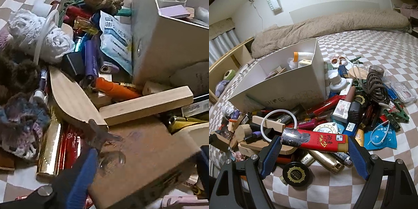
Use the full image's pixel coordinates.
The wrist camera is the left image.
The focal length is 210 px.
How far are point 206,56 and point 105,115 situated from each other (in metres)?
0.129

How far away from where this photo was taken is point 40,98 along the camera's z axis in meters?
0.202

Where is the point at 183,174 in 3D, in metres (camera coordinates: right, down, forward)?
(0.044, 0.041, 0.108)

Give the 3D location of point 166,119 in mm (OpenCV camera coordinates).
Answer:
(64, 16, 208)

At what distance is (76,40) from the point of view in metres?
0.266

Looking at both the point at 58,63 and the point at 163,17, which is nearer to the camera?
the point at 163,17

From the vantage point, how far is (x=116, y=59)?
255 millimetres

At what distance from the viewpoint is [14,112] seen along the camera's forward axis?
180 mm

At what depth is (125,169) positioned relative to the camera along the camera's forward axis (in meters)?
0.101

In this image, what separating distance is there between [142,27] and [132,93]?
90 mm

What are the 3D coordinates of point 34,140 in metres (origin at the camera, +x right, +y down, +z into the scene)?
(-0.066, 0.033, 0.182)

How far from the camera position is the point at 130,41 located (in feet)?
0.973

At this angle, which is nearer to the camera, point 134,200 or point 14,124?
point 134,200

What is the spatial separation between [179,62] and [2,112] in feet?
0.617

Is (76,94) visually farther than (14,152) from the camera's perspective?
Yes

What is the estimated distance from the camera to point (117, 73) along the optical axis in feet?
0.895

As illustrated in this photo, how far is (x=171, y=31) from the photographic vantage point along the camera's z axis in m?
0.187

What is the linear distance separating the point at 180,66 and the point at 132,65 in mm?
75

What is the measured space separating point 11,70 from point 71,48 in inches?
2.87

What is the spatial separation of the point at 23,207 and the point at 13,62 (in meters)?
0.176

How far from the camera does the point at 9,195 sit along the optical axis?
0.508 feet

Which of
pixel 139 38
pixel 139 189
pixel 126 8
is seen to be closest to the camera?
pixel 139 189

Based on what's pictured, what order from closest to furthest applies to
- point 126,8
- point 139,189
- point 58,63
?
point 139,189
point 58,63
point 126,8
